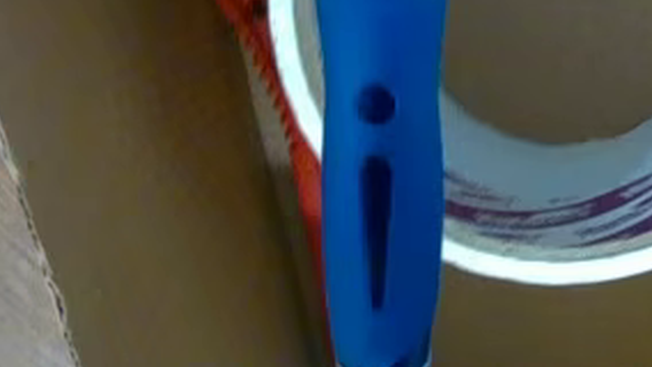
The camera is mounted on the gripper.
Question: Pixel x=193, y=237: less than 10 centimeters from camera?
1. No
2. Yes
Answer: 1

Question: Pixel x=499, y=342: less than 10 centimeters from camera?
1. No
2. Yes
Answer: 1

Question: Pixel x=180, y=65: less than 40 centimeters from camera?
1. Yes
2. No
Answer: 1

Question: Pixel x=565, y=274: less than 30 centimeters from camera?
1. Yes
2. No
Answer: 1

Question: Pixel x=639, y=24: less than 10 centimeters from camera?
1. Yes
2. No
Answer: 2

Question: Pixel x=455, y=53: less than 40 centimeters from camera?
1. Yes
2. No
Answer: 1

